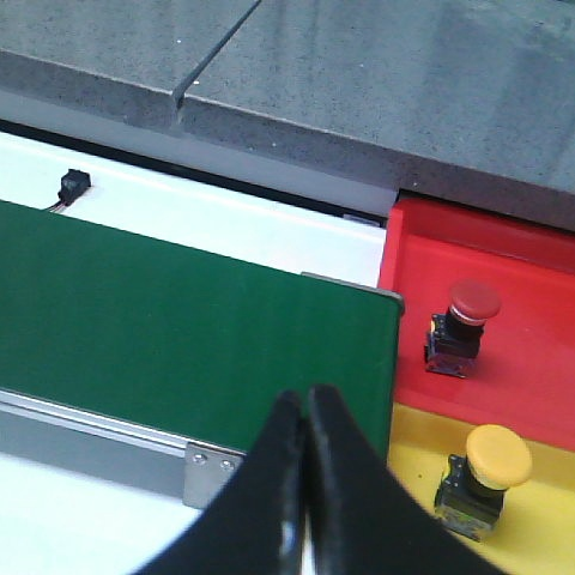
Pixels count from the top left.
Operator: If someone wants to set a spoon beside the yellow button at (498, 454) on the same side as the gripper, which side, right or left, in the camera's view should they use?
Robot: left
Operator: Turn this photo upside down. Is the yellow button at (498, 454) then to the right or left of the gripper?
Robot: left
